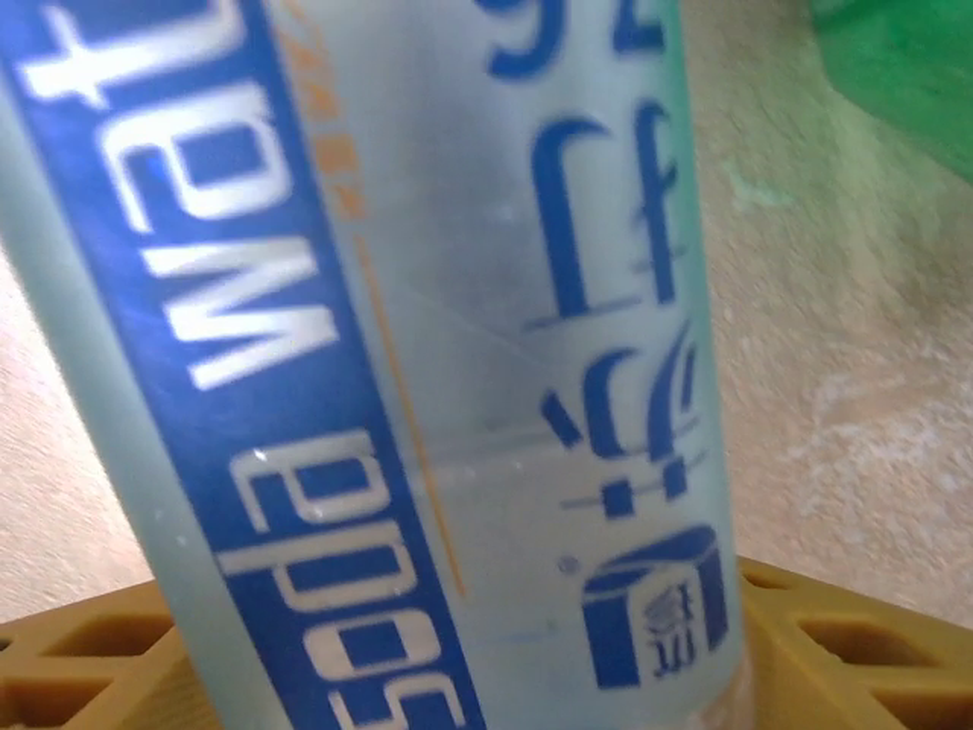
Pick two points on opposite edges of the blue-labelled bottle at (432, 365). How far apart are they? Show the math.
Actual size: about 5.6 cm
Edges: (63, 365), (712, 365)
Apparent size = 712 - 63 = 649 px
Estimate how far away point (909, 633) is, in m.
0.066
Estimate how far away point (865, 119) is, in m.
0.094
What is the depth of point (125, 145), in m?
0.043
